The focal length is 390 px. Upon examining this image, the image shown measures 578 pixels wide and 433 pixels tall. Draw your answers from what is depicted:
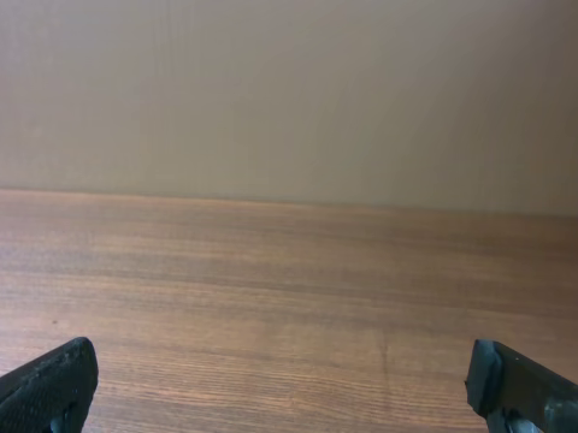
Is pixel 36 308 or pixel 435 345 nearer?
pixel 435 345

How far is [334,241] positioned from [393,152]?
0.175m

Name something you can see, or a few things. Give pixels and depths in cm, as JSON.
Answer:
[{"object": "pale wall", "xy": [294, 98], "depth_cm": 56.7}]

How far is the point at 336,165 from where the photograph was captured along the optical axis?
1.991 feet

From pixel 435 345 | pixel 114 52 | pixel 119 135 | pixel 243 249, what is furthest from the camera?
pixel 119 135

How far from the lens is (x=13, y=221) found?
0.558 meters

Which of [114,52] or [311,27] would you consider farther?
[114,52]

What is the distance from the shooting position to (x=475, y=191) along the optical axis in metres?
0.607

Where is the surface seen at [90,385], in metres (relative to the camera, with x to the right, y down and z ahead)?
(-0.047, 0.040, 0.092)

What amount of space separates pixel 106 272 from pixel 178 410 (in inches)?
8.57

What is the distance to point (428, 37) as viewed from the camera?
0.520 m

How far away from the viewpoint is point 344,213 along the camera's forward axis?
60.4cm

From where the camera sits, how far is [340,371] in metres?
0.328

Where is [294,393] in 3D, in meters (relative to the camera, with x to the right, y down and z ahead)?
(0.004, 0.139, 0.306)

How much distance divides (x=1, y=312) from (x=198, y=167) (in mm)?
328

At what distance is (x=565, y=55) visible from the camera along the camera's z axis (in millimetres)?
514

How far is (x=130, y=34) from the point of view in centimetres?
54.8

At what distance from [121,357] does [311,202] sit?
380 mm
